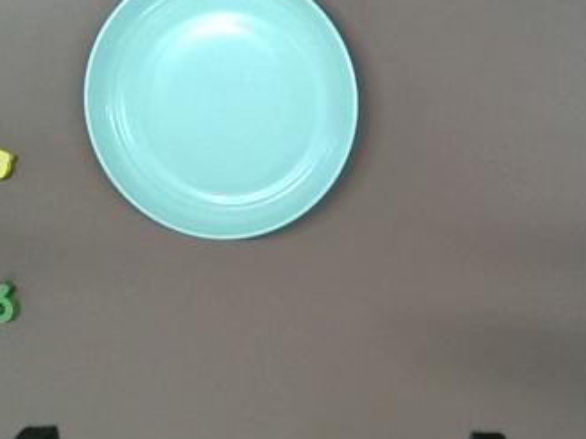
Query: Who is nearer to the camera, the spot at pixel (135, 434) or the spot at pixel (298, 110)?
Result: the spot at pixel (298, 110)
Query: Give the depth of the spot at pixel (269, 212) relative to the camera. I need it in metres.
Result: 0.521 m
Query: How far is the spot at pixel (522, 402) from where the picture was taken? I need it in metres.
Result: 0.553 m
